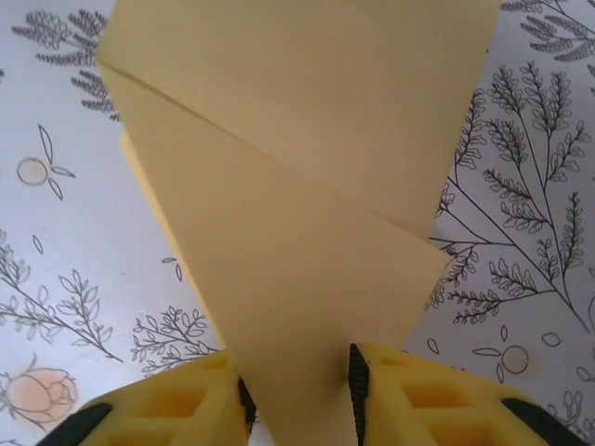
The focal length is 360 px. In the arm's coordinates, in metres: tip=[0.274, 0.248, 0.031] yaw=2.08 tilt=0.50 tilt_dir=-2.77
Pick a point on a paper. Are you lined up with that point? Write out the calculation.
Paper: pixel (308, 186)
Where the gripper would land: (303, 355)
Gap right in the picture ~ 0.002 m
Gap up in the picture ~ 0.047 m
Picture right, in the arm's axes = (cos(yaw), sin(yaw)) = (cos(2.08), sin(2.08)) = (-0.487, 0.873)
Picture up, in the arm's axes = (-sin(yaw), cos(yaw)) = (-0.873, -0.487)
Move = gap right * picture right + gap up * picture up = 0.002 * (-0.487, 0.873) + 0.047 * (-0.873, -0.487) = (-0.042, -0.021) m
Target = tip + move = (0.274, 0.248) + (-0.042, -0.021) = (0.232, 0.227) m
Length of the move = sqrt((-0.042)**2 + (-0.021)**2) = 0.047 m
Lined up (within 0.02 m)? 0.047 >= 0.02, so no
